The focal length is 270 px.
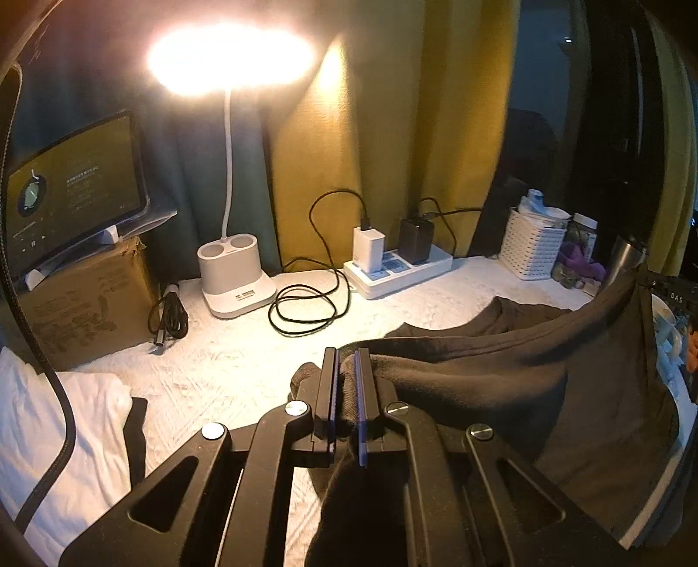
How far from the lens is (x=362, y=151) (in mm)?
322

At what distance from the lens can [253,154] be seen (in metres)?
0.291

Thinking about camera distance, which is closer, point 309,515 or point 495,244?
point 309,515

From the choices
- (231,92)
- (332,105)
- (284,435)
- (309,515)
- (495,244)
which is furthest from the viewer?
(495,244)

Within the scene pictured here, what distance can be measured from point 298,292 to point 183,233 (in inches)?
7.64

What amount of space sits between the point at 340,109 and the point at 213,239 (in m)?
0.253

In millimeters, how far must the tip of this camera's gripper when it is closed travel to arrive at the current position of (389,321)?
225

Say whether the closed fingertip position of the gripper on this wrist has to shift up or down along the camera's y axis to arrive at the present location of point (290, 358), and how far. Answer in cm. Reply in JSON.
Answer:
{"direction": "down", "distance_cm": 4.4}

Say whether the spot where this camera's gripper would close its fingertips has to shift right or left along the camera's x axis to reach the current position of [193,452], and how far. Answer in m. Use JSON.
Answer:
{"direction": "left", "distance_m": 0.042}

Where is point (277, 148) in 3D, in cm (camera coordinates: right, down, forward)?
(-9.0, -17.9, 30.4)

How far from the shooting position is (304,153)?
307 millimetres

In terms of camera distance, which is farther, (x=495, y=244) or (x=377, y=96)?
(x=495, y=244)

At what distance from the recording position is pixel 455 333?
325 millimetres

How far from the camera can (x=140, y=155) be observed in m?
0.231

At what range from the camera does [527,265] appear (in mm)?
419

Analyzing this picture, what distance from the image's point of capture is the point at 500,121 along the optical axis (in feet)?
0.918

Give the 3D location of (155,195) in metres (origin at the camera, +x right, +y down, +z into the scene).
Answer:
(-0.244, -0.118, 0.262)

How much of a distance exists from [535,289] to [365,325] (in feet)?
1.126

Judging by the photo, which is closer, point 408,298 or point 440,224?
point 408,298

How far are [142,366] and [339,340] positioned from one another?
0.822ft

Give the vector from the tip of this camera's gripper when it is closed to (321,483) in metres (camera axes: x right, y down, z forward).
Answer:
(-0.020, 0.117, 0.037)

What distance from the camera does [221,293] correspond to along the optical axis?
353 mm

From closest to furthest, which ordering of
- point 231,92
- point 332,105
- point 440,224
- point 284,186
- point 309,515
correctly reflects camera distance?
point 309,515 < point 231,92 < point 332,105 < point 284,186 < point 440,224

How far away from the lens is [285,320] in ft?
1.106

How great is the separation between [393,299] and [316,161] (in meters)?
0.221

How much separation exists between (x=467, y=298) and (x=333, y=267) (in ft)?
0.733

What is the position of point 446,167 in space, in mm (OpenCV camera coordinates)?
(160, -194, 380)
